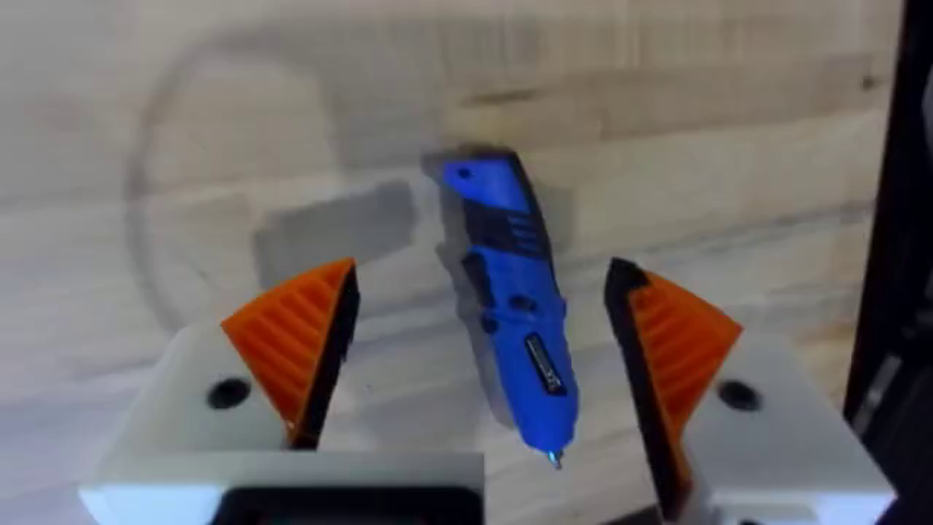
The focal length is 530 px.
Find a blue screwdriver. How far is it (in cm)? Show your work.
Location: (506, 261)
Endpoints: (482, 317), (560, 297)
Size in pixels = √((560 - 482)² + (317 - 297)²) = 81 px
Actual size ≈ 4.7 cm
Distance = focal length × actual size / size in pixels = 530 × 4.7 / 81 = 30.8 cm
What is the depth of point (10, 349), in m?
0.251
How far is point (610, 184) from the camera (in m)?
0.355
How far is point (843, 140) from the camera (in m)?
0.428
